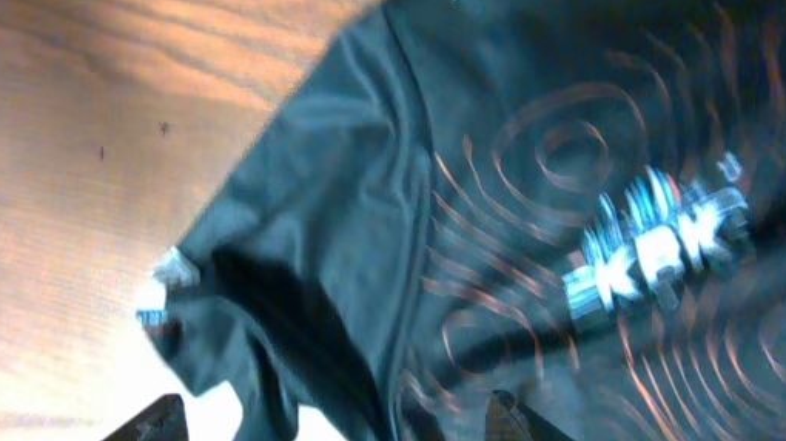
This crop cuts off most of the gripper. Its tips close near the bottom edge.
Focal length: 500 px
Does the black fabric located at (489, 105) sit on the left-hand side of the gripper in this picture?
nope

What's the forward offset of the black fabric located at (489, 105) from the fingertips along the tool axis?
about 14.9cm

